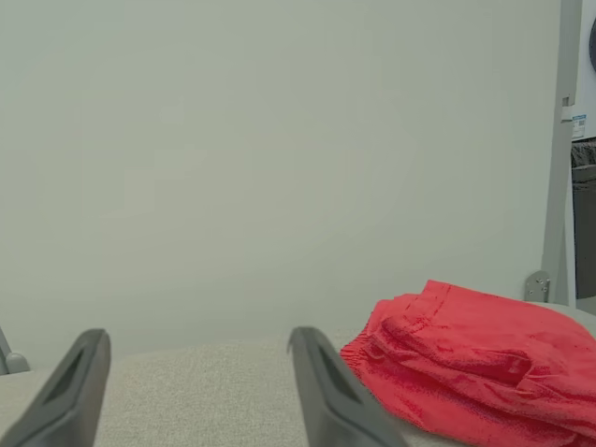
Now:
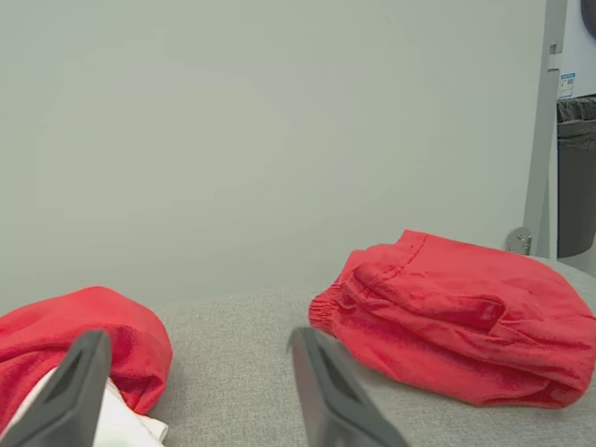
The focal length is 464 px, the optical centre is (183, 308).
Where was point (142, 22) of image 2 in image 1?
[170, 78]
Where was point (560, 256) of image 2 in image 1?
[579, 299]
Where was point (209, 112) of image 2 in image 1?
[231, 160]
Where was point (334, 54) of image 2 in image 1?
[352, 107]
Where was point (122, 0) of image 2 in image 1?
[151, 57]
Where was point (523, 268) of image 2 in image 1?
[547, 322]
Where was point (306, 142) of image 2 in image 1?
[325, 189]
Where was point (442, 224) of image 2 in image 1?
[460, 268]
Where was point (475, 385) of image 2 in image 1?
[504, 437]
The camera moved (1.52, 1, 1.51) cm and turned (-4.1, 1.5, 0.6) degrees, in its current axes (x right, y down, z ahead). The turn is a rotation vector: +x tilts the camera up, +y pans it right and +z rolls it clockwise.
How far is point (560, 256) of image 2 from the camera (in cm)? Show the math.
In image 1: (579, 299)
Lens distortion: too large to triangulate
Estimated depth: about 101.5 cm
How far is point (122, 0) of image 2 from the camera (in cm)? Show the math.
In image 1: (151, 57)
Lens distortion: too large to triangulate
Estimated depth: about 58.8 cm
